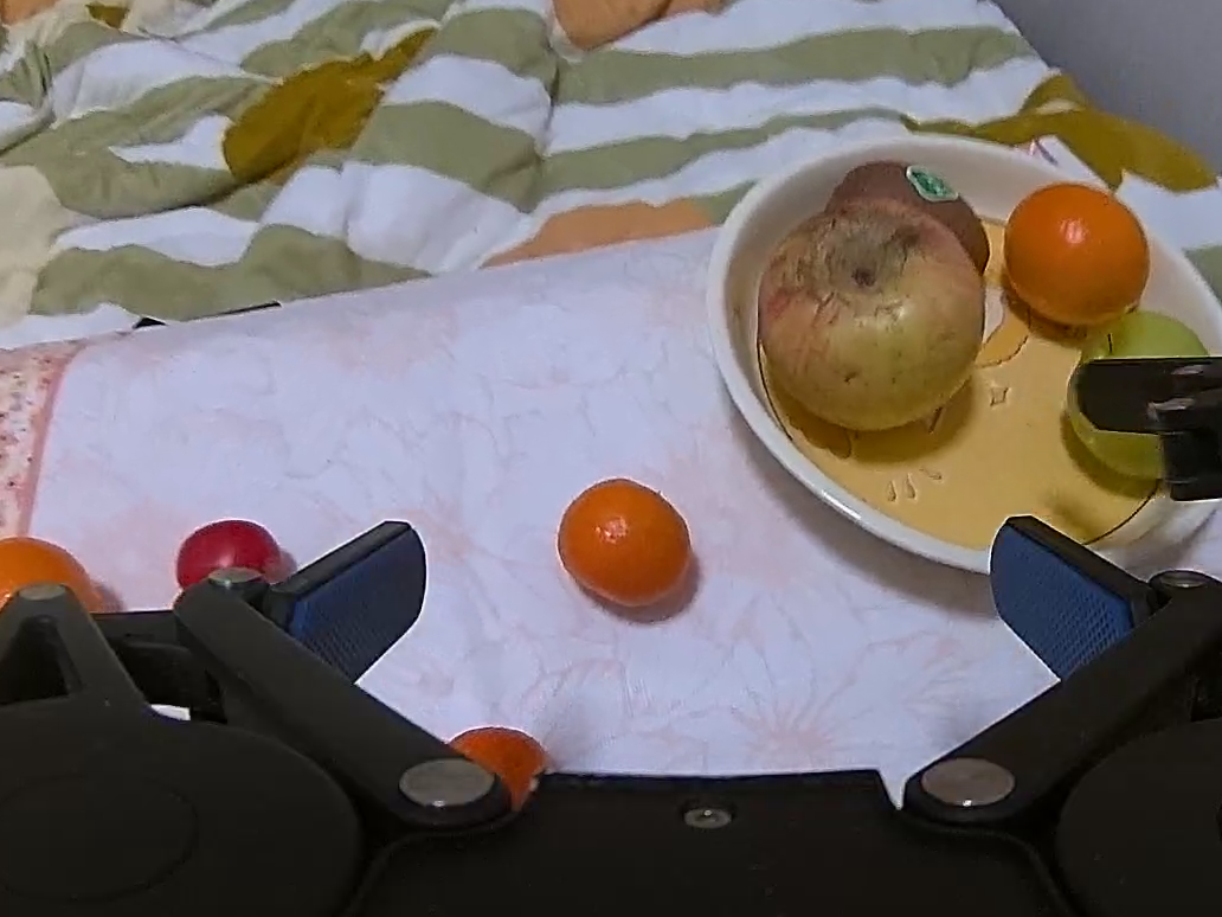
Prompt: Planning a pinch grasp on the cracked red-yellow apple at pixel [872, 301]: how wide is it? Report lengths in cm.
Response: about 6.8 cm

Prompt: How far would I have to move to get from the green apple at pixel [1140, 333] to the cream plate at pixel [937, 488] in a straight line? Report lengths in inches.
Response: about 3.3 in

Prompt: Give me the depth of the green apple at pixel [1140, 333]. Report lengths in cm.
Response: about 26.3 cm

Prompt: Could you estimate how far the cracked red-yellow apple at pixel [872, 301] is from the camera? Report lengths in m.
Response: about 0.252 m

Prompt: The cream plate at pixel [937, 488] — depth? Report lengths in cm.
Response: about 27.8 cm

